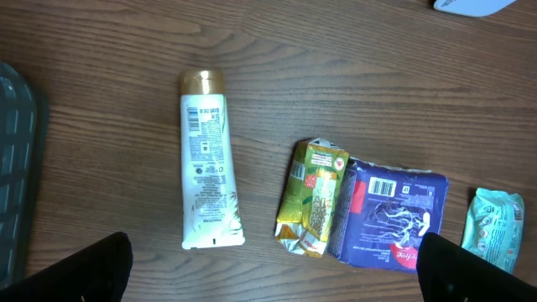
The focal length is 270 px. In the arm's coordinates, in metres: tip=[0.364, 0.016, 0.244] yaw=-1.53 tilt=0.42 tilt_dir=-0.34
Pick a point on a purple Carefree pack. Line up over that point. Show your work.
Purple Carefree pack: at (392, 197)
Where the gripper would land: (236, 164)
Gap right in the picture ≈ 0.178 m
Gap up in the picture ≈ -0.033 m
Picture right, in the arm's axes = (cos(yaw), sin(yaw)) = (cos(-1.53), sin(-1.53)) = (0.041, -0.999)
Picture up, in the arm's axes = (-sin(yaw), cos(yaw)) = (0.999, 0.041)
Move = gap right * picture right + gap up * picture up = 0.178 * (0.041, -0.999) + (-0.033) * (0.999, 0.041) = (-0.026, -0.179) m
Target = tip + move = (0.364, 0.016) + (-0.026, -0.179) = (0.338, -0.163) m
Length of the move = sqrt((-0.026)^2 + (-0.179)^2) = 0.181 m
Lined up before moving (within 0.02 m)? 0.181 >= 0.02, so no
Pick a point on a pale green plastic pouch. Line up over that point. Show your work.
Pale green plastic pouch: at (495, 218)
Where the gripper would land: (236, 164)
Gap right in the picture ≈ 0.361 m
Gap up in the picture ≈ -0.077 m
Picture right, in the arm's axes = (cos(yaw), sin(yaw)) = (cos(-1.53), sin(-1.53)) = (0.041, -0.999)
Picture up, in the arm's axes = (-sin(yaw), cos(yaw)) = (0.999, 0.041)
Move = gap right * picture right + gap up * picture up = 0.361 * (0.041, -0.999) + (-0.077) * (0.999, 0.041) = (-0.062, -0.364) m
Target = tip + move = (0.364, 0.016) + (-0.062, -0.364) = (0.302, -0.348) m
Length of the move = sqrt((-0.062)^2 + (-0.364)^2) = 0.369 m
Lined up before moving (within 0.02 m)? 0.369 >= 0.02, so no
